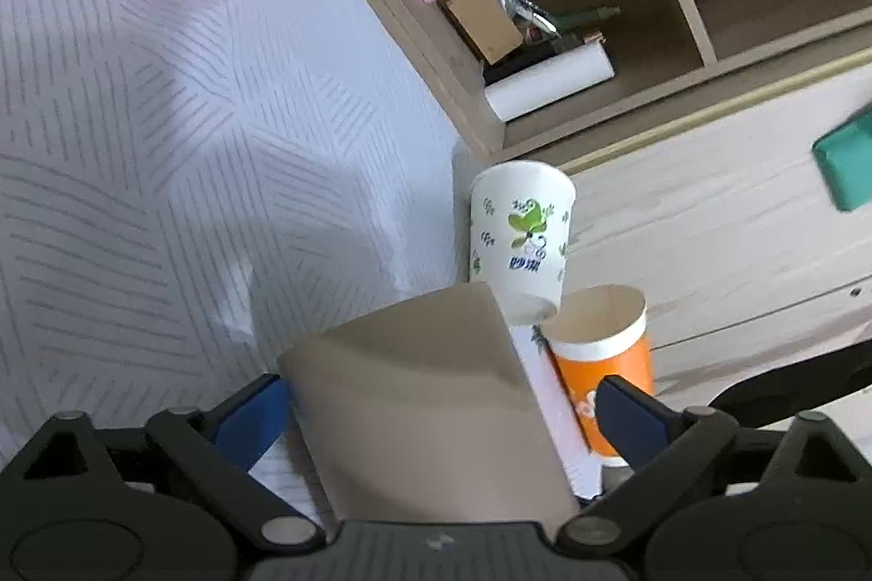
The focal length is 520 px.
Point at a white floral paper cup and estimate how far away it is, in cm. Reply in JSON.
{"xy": [521, 205], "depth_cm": 28.9}
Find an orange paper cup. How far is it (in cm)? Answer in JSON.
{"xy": [598, 330], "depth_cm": 35.2}
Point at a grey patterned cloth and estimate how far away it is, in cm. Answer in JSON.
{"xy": [135, 180], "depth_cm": 14.2}
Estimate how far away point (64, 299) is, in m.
0.112
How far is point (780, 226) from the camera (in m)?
0.603
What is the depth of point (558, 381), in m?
0.387
